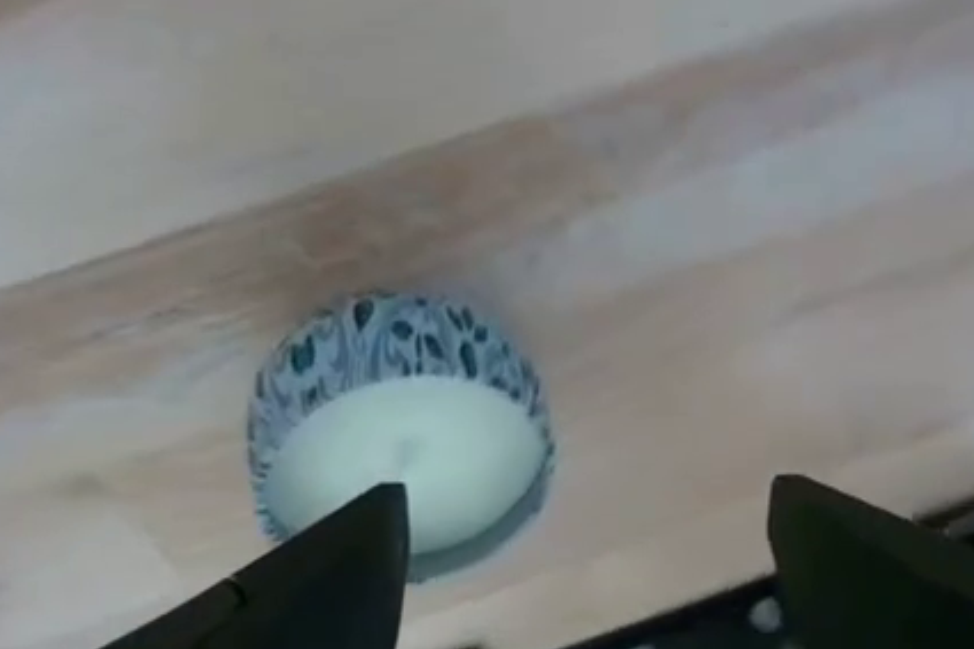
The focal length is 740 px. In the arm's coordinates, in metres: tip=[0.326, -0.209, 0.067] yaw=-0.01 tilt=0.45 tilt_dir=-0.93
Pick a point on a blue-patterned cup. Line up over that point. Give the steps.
Blue-patterned cup: at (397, 423)
Going straight down, the gripper lands at: (493, 310)
Gap right in the picture ≈ -0.023 m
Gap up in the picture ≈ -0.012 m
Picture right, in the arm's axes = (cos(yaw), sin(yaw)) = (cos(-0.01), sin(-0.01)) = (1.000, -0.010)
Picture up, in the arm's axes = (-sin(yaw), cos(yaw)) = (0.010, 1.000)
Move = gap right × picture right + gap up × picture up = -0.023 × (1.000, -0.010) + (-0.012) × (0.010, 1.000) = (-0.023, -0.012) m
Goal = tip + move = (0.326, -0.209) + (-0.023, -0.012) = (0.303, -0.221) m
Distance to move = √((-0.023)² + (-0.012)²) = 0.026 m
Lined up to begin with (within 0.02 m)? 0.026 ≥ 0.02, so no
